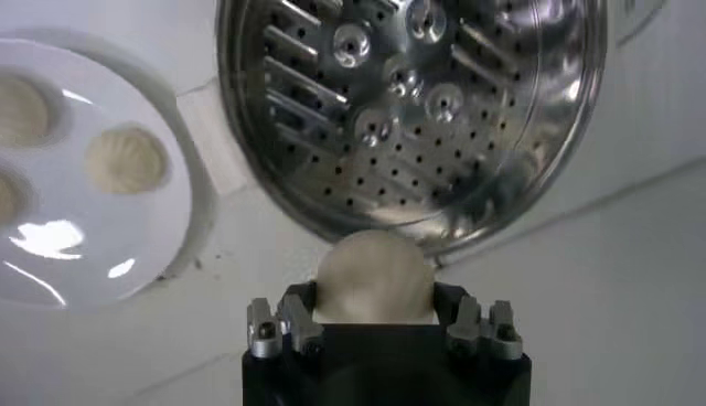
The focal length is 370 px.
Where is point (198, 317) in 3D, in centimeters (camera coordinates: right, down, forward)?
(-23.1, 16.0, 52.9)

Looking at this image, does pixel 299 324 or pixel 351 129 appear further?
pixel 351 129

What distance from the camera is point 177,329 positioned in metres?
0.528

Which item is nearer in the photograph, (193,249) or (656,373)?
(193,249)

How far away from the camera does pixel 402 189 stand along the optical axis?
365 millimetres

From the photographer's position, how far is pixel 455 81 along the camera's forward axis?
343 millimetres

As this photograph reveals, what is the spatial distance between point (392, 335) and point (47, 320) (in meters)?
0.551

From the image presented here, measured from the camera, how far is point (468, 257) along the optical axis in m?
0.581

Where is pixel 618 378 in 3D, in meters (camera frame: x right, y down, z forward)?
(0.521, 0.342, 0.723)

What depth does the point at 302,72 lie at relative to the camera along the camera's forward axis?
0.319 m

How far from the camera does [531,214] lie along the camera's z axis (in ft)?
1.918

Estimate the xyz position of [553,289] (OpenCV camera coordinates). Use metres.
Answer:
(0.340, 0.143, 0.631)

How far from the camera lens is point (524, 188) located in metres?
0.318

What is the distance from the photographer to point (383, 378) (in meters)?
0.131

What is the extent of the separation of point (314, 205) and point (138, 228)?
27.4 cm

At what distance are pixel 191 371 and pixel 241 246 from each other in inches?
8.55

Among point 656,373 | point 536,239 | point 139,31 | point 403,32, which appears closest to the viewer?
point 403,32

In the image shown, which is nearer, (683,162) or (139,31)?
(139,31)

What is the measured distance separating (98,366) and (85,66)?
41.2 cm

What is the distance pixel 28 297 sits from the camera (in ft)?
1.539

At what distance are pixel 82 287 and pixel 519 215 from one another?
0.534m

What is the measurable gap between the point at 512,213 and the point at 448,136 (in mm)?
96

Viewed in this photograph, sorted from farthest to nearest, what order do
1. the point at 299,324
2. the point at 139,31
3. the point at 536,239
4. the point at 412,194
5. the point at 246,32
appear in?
the point at 536,239, the point at 139,31, the point at 412,194, the point at 246,32, the point at 299,324
